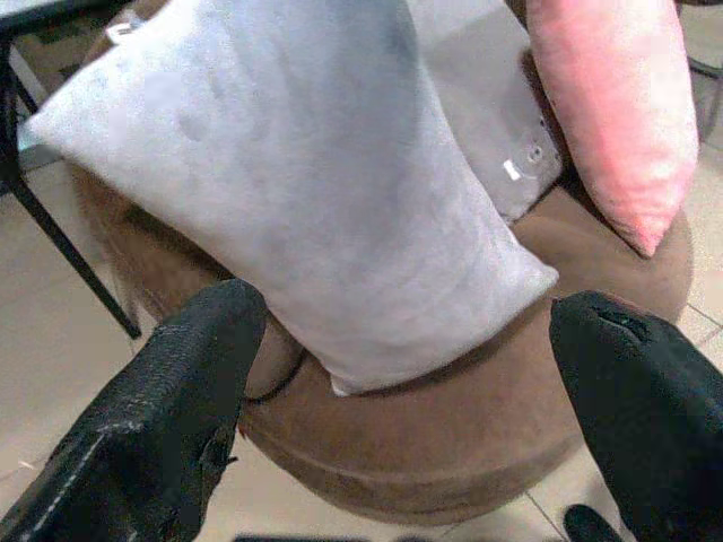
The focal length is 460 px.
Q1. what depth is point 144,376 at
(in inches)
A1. 2.5

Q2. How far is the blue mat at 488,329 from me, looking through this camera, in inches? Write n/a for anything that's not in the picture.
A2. n/a

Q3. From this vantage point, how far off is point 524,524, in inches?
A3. 31.0

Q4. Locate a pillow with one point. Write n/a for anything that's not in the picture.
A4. 294,192

